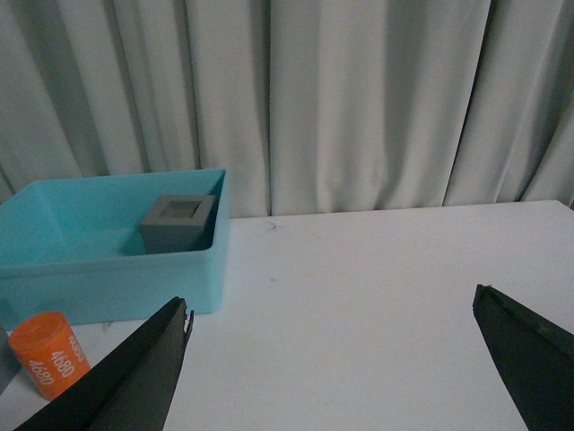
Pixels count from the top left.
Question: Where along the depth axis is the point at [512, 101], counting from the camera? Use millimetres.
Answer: 553 mm.

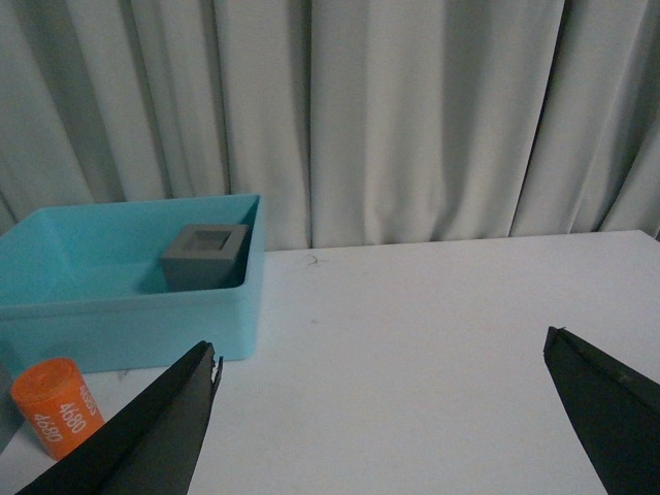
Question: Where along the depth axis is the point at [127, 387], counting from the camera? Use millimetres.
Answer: 430 mm.

